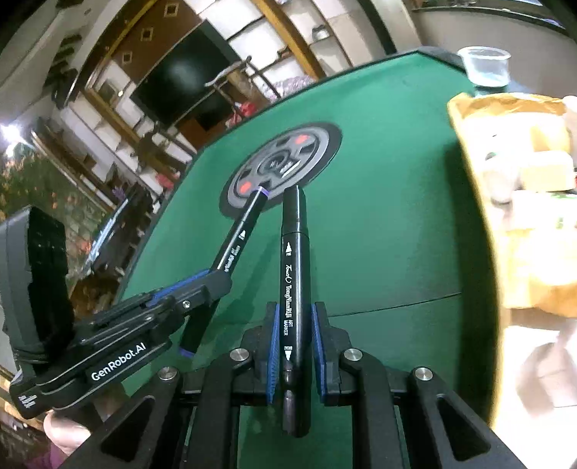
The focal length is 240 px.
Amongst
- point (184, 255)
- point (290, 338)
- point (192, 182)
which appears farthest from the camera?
point (192, 182)

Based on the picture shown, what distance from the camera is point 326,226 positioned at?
0.682ft

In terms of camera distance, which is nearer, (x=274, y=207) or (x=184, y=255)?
(x=274, y=207)

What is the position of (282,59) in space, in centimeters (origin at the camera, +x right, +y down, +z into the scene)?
(-5.8, -154.0, 165.3)

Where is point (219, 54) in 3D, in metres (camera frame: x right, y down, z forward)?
(-0.592, -1.561, 1.531)

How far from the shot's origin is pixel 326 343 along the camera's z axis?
0.276ft

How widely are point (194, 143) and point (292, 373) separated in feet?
8.483

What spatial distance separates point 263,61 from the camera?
5.527ft

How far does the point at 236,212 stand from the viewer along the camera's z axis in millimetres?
313

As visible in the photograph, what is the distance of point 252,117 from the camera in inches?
25.98

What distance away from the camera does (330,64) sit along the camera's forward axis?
64.32 inches

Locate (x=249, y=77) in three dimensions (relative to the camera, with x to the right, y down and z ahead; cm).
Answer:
(-35.1, -141.0, 175.3)

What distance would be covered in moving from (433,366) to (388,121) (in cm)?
28.7

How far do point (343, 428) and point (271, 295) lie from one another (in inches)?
4.67

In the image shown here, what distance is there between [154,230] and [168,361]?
37.8cm

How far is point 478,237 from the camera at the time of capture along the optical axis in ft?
0.405

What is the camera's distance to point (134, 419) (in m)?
0.043

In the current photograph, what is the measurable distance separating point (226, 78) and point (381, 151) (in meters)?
1.450

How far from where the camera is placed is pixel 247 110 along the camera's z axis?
1.664 metres

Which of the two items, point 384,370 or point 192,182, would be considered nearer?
point 384,370

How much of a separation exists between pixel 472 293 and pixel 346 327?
0.276 ft

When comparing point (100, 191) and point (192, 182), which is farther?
point (100, 191)

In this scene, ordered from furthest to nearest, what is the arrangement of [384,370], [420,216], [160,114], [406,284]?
[160,114]
[420,216]
[406,284]
[384,370]
